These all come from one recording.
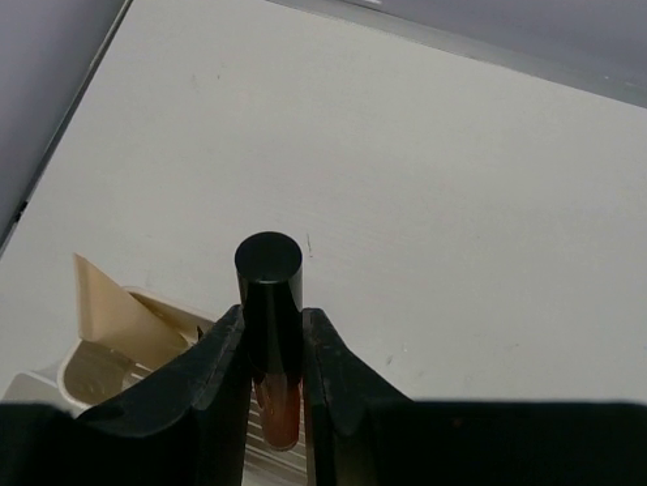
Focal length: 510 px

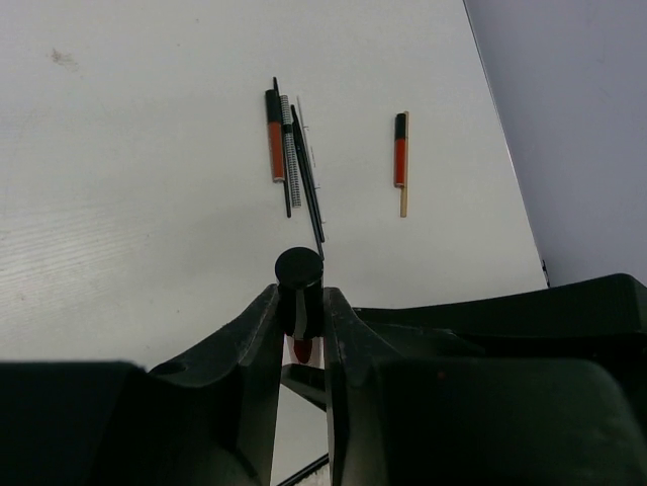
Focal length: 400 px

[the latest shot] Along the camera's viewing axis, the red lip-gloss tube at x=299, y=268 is 12 cm out.
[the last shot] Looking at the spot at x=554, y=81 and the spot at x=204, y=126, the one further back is the spot at x=554, y=81.
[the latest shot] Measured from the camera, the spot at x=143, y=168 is 36 cm away.
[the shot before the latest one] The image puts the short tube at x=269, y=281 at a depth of 11 cm.
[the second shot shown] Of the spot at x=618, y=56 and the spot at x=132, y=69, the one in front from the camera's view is the spot at x=132, y=69.
